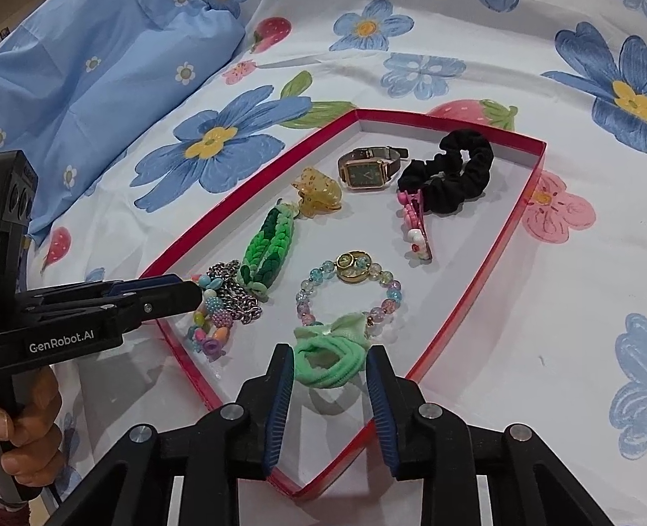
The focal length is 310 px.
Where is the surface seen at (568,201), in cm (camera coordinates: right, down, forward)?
(18.7, -4.9, 17.9)

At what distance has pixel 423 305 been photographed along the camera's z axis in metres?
0.17

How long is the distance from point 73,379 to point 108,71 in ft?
2.31

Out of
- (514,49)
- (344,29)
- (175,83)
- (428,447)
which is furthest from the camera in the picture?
(175,83)

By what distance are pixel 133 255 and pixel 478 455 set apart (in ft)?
1.08

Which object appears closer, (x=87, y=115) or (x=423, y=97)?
(x=423, y=97)

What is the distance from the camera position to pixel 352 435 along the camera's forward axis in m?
0.13

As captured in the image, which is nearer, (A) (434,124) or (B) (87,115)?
(A) (434,124)

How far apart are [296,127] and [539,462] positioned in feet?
1.24

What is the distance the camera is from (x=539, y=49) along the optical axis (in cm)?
27.7

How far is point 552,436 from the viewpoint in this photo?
0.329 ft

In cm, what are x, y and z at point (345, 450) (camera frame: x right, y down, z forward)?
(0.8, 7.1, 10.1)

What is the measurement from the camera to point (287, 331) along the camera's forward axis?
0.602 feet

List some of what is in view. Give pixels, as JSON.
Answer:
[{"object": "light blue pillow", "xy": [109, 44]}]

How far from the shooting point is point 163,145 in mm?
448

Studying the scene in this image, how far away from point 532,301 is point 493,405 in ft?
0.22

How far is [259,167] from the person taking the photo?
32.0cm

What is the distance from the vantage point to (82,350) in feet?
0.34
